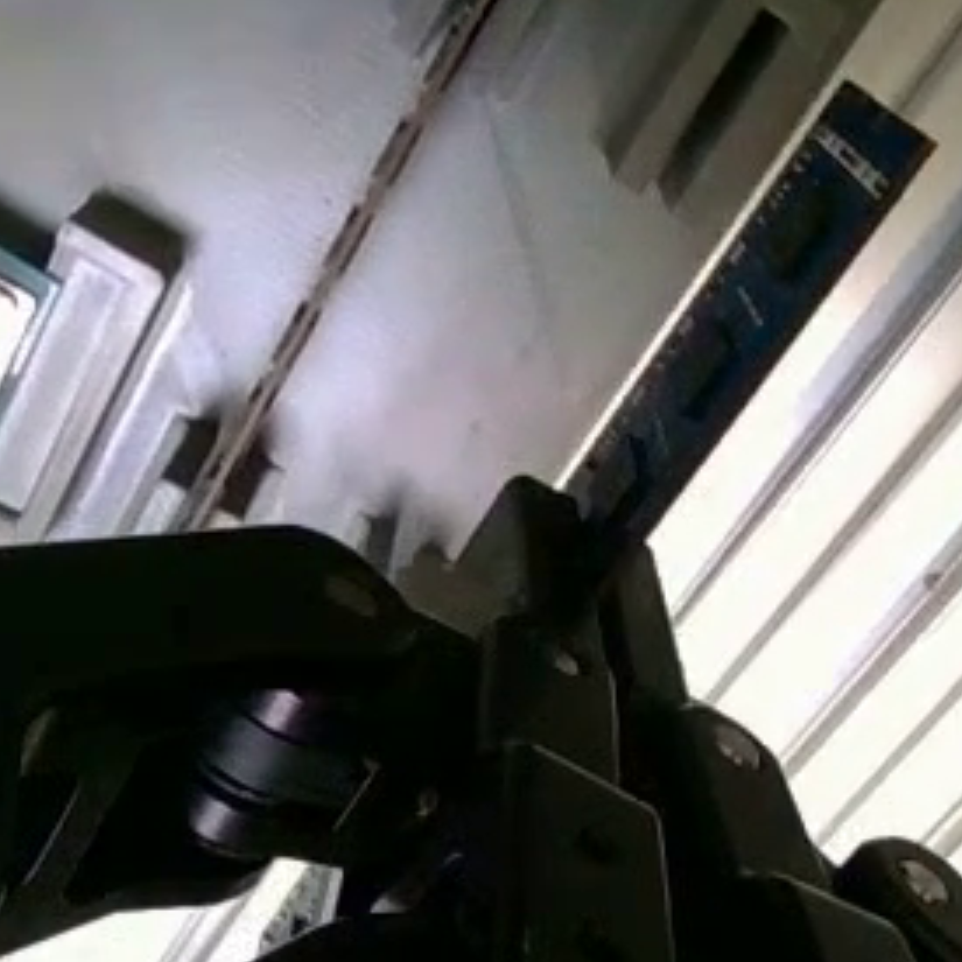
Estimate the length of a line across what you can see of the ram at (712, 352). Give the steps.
True span ≈ 5.0 cm
Edges: (589, 520), (890, 112)
Apparent span = √((890 − 589)² + (520 − 112)²) = 507 px
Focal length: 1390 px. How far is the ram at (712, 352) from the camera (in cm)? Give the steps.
Distance from the camera = focal length × true span ÷ apparent span = 1390 × 5.0 ÷ 507 = 13.7 cm
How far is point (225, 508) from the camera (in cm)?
24.2
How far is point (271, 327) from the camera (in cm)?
22.9
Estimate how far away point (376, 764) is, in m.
0.113
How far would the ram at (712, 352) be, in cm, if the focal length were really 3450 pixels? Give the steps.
Distance from the camera = focal length × true span ÷ apparent span = 3450 × 5.0 ÷ 507 = 34.0 cm
